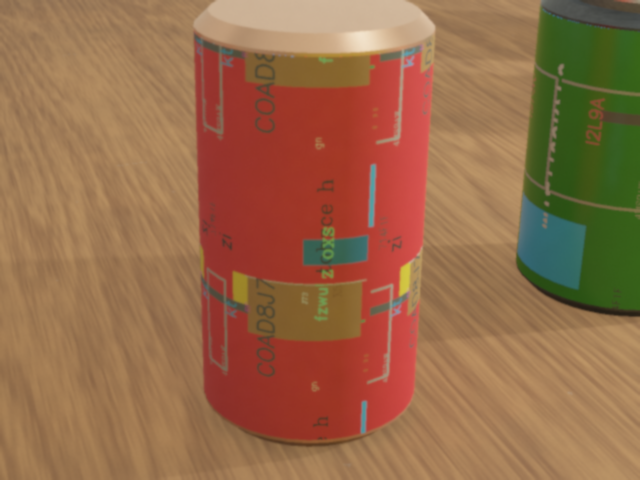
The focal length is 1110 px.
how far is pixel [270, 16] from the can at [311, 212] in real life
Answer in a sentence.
It comes to 2.1 inches.

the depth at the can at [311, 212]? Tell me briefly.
Roughly 11.4 inches from the viewpoint.

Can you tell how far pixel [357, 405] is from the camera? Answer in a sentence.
It's roughly 12.5 inches from the lens.

